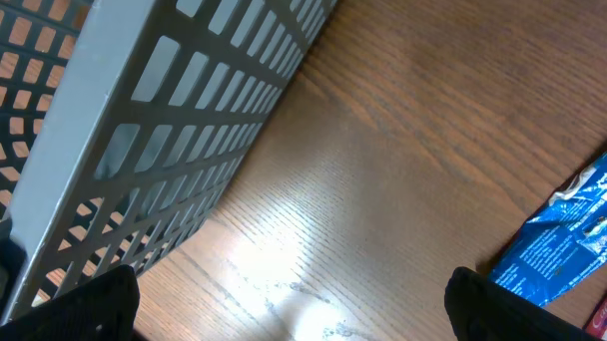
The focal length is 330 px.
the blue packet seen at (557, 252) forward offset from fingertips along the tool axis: 146mm
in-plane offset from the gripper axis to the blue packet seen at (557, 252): Right by 230mm and down by 113mm
